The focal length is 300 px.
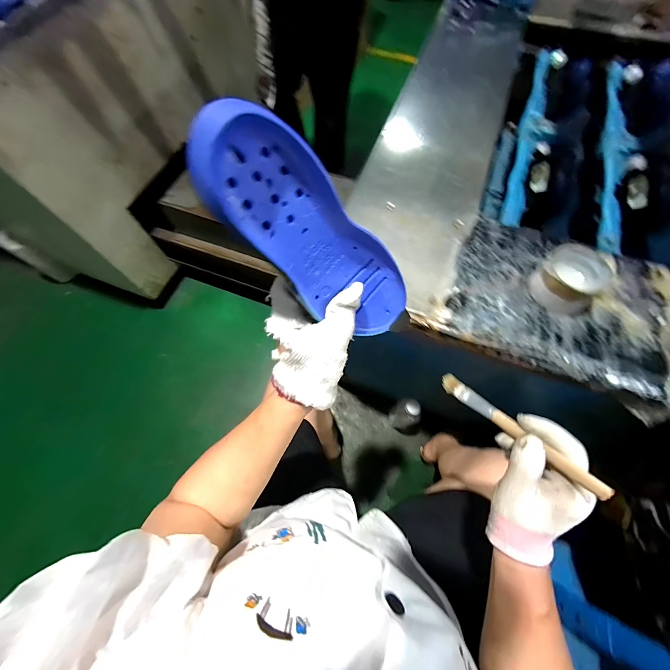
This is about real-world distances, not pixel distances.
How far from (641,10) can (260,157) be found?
3.455 feet

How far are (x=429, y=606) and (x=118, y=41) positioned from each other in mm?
1195

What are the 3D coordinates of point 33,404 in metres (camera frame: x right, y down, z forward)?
(-1.039, 0.238, 1.026)

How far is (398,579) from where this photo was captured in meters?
0.262

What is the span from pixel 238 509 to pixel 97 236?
0.928 meters

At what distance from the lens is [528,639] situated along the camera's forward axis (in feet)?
0.828

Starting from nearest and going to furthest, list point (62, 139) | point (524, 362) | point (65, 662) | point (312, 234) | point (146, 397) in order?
point (65, 662) < point (312, 234) < point (524, 362) < point (62, 139) < point (146, 397)

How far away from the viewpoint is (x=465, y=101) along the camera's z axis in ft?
2.054

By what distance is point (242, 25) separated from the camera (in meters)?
0.937

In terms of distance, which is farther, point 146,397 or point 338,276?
point 146,397

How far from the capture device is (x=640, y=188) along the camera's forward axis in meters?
0.525

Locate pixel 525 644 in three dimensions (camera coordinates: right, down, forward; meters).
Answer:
(0.162, 0.263, 0.253)

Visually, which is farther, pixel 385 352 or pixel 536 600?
pixel 385 352

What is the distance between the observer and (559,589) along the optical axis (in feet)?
1.763

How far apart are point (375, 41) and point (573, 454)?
6.684 feet

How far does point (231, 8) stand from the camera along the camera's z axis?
0.900 m

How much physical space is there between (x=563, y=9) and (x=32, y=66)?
114.9 cm

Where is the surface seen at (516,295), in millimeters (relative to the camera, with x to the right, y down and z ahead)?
(275, -60, 451)

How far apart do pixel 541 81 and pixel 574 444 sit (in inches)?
34.48

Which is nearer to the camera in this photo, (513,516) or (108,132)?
(513,516)

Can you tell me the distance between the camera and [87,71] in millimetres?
677

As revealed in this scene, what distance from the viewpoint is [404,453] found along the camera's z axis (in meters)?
0.928

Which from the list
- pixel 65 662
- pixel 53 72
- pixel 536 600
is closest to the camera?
pixel 65 662
